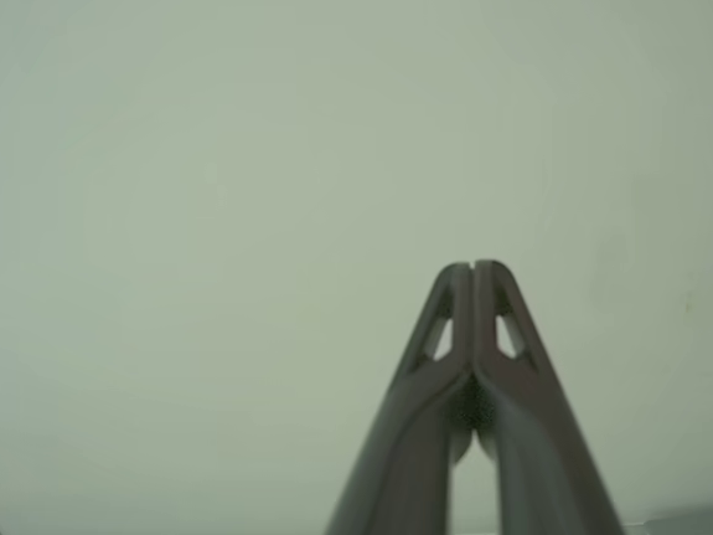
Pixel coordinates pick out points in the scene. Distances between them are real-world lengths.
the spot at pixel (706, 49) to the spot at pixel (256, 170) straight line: 46.6 centimetres
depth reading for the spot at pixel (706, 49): 53.6 centimetres
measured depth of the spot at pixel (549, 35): 55.1 centimetres
